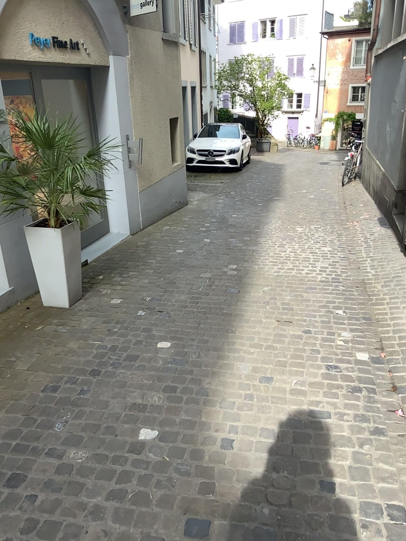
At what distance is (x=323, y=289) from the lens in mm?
4117

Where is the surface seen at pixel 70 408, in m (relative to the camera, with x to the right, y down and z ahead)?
(-0.73, 0.79, 2.49)

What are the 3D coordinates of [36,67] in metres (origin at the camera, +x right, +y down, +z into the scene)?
(-1.60, -1.90, 4.35)

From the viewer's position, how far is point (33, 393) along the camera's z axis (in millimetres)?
2623

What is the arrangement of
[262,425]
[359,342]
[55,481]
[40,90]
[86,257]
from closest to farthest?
1. [55,481]
2. [262,425]
3. [359,342]
4. [40,90]
5. [86,257]

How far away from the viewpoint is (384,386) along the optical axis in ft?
8.72

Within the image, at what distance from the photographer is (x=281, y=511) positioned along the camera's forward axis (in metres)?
1.84

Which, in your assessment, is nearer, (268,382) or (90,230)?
(268,382)

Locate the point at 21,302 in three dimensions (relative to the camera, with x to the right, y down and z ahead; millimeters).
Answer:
(-1533, 319, 3824)

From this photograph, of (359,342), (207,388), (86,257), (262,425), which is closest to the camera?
(262,425)

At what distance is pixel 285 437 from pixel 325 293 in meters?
1.99

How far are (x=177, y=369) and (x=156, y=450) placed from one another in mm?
726

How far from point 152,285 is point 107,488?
2406 millimetres

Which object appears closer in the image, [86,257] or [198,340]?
[198,340]

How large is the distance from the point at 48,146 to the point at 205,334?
1793 millimetres

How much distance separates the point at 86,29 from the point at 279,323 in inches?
143

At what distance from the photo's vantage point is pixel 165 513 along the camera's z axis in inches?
72.1

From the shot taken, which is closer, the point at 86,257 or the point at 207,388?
the point at 207,388

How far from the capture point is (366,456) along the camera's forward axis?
2129mm

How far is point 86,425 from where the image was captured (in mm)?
2352

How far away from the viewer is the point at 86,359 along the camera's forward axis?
298cm

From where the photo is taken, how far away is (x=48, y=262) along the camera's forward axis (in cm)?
365

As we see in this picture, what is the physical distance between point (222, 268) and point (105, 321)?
1538 millimetres
